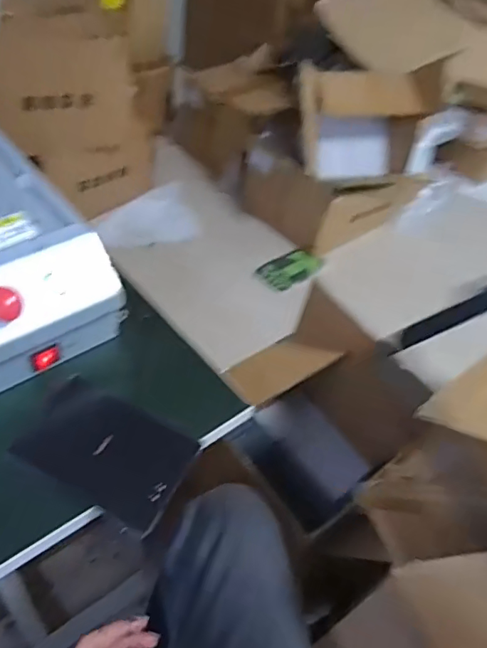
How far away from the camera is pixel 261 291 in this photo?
6.103ft

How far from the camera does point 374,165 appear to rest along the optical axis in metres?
1.990

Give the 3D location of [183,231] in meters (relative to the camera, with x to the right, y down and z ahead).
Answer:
(-0.212, -0.309, 1.791)

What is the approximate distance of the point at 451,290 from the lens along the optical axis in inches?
81.48

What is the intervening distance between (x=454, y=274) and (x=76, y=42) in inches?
60.77

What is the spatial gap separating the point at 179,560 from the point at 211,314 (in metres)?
1.344

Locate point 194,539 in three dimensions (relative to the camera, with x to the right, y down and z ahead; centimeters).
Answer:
(-5.6, 24.5, 55.6)

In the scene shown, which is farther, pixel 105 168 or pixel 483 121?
pixel 483 121

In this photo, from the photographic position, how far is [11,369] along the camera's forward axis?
1.528 feet

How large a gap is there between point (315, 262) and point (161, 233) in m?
0.558

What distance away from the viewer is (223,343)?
6.162 ft

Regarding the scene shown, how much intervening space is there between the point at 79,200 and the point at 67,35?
20.50 inches

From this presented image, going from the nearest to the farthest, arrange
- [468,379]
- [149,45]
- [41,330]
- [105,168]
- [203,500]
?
[41,330]
[468,379]
[203,500]
[105,168]
[149,45]

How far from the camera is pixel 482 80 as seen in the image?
2.098 meters

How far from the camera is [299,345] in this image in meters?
1.034

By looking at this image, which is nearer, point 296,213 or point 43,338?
point 43,338

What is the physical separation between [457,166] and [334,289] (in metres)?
0.836

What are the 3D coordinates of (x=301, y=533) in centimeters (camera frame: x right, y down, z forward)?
(7.2, 26.3, 62.2)

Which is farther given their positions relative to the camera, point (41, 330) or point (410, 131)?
point (410, 131)

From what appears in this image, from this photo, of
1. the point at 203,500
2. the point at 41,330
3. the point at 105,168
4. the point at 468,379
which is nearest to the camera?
the point at 41,330

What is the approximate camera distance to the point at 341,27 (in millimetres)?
1829

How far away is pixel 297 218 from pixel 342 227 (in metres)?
0.168

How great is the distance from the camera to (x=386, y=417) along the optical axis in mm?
1060
